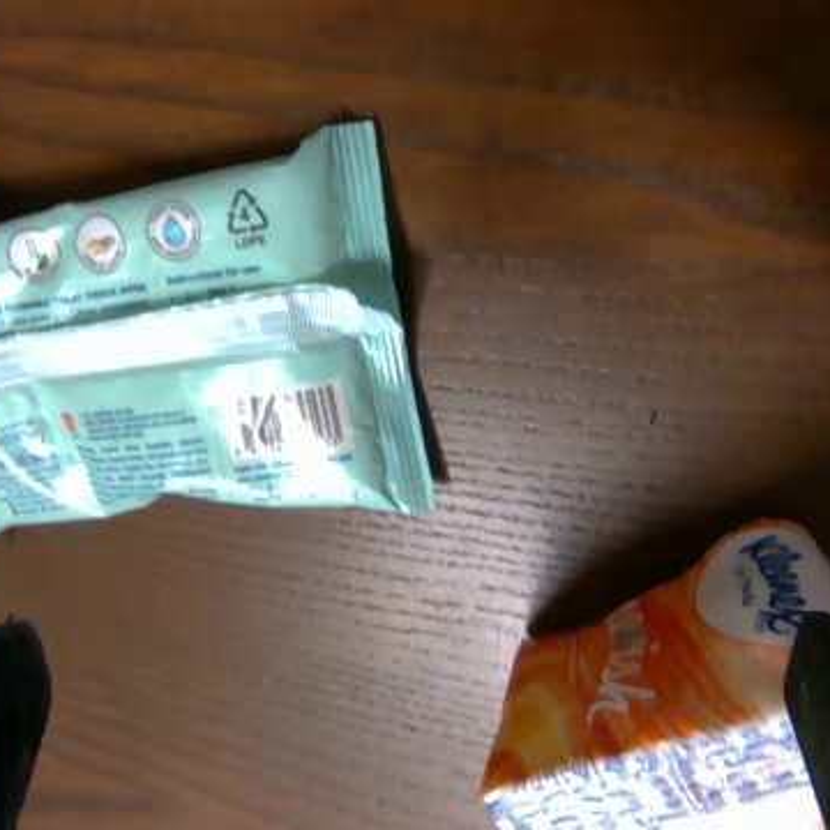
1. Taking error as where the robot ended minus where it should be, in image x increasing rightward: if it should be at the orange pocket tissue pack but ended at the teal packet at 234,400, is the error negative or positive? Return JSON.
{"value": "negative"}
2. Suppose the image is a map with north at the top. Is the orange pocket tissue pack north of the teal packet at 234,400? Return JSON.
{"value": "no"}
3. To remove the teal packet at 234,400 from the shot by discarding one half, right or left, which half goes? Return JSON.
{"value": "left"}
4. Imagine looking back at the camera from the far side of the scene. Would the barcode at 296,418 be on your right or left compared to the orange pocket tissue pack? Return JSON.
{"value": "right"}
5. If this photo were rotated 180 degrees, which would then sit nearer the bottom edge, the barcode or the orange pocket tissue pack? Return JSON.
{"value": "the barcode"}
